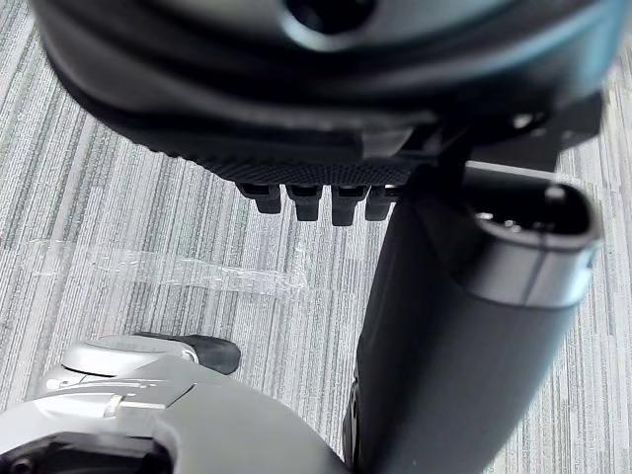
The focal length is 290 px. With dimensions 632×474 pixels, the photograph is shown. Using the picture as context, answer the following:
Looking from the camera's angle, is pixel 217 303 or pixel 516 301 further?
pixel 217 303

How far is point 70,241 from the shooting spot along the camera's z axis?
0.526m

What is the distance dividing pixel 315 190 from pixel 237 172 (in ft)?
0.151

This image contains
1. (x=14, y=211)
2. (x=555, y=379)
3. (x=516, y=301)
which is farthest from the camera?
(x=555, y=379)

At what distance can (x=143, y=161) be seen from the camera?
56.6 centimetres

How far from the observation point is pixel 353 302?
64.6 centimetres

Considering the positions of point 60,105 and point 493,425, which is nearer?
point 493,425

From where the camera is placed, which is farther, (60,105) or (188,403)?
(60,105)

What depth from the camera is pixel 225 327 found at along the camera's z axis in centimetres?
55.1

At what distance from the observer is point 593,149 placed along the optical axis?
1.161m

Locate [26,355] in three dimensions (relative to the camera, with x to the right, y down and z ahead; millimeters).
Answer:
(-524, 181, 497)

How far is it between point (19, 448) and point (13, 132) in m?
0.689

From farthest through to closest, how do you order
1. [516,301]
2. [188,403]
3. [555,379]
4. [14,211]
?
1. [555,379]
2. [14,211]
3. [188,403]
4. [516,301]

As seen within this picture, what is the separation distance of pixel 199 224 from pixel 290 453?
553mm

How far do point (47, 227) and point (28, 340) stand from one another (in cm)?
19.9

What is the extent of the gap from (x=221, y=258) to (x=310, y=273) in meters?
0.181

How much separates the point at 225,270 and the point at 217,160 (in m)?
0.532

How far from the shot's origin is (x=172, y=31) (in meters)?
0.040

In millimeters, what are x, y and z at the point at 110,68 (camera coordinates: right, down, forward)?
(-31, -26, 41)

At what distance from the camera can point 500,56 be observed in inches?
1.53

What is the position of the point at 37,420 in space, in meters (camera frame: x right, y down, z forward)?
(-0.134, 0.077, 0.130)

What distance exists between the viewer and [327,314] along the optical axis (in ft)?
2.049

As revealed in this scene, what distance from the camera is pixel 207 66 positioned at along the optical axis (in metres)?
0.043
